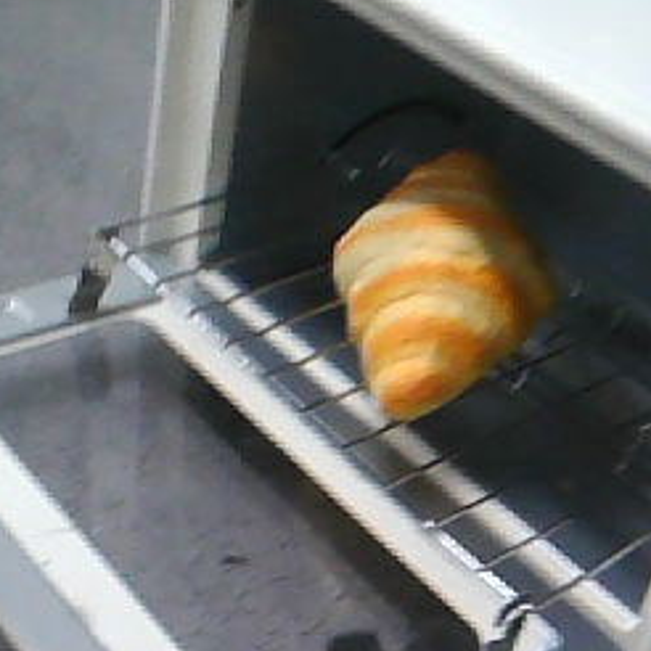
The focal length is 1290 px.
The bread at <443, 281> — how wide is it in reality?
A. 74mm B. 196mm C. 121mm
A
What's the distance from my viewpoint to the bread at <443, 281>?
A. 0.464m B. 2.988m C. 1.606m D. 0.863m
A
